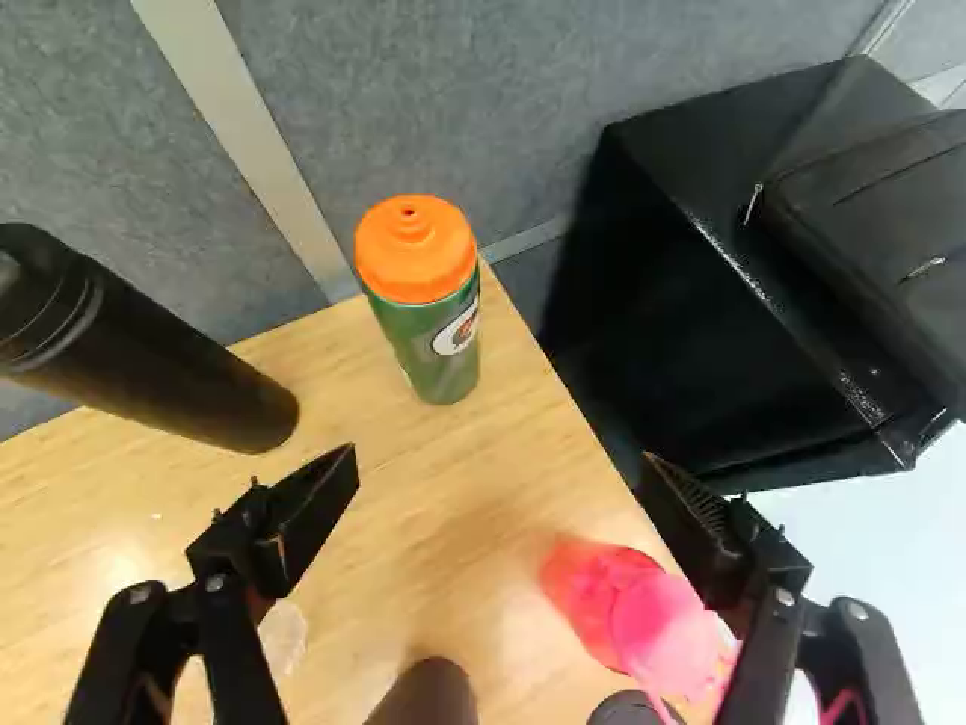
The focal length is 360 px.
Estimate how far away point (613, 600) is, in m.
0.172
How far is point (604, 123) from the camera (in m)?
0.415
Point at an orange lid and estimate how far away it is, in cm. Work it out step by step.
Position in the image: (414, 237)
Edges: (355, 249), (474, 249)
Apparent size = 474 - 355 = 119 px
True size ≈ 6.5 cm
Distance from the camera = focal length · true size / apparent size = 360 · 6.5 / 119 = 19.7 cm
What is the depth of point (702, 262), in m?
0.355
